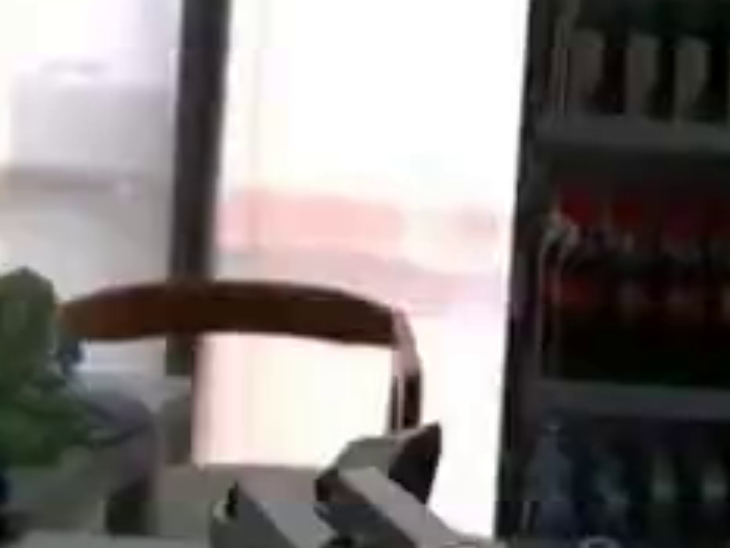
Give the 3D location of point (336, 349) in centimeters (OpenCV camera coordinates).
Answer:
(-4.2, 13.9, 203.1)

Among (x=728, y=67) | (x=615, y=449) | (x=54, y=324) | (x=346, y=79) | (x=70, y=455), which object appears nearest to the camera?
(x=70, y=455)

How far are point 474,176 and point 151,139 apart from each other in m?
0.614

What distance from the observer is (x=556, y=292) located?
138.1 cm

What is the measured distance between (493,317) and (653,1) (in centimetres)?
79.3

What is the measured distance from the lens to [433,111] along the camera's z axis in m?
1.959

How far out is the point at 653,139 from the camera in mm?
1328

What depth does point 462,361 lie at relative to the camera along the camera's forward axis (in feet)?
6.569

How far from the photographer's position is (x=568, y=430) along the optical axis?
1596mm

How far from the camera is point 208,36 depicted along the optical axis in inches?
79.57

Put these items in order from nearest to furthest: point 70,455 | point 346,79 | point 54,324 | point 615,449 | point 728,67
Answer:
point 70,455
point 54,324
point 728,67
point 615,449
point 346,79

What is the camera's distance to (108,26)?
6.743 ft

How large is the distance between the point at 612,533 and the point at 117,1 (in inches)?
52.97

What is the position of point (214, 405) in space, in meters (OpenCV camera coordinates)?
(-0.269, 0.245, 2.094)

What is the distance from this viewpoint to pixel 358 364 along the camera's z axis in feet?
6.654

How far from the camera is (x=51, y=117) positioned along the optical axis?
209.4 cm

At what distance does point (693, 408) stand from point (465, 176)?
0.760 meters

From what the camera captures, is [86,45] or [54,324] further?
[86,45]

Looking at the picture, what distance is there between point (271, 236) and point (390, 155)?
275 millimetres

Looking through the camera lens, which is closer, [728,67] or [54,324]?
[54,324]

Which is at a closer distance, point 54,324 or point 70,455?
point 70,455

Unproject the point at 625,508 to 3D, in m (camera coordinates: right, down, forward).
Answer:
(0.350, 0.317, 1.378)

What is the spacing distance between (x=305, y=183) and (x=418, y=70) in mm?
303
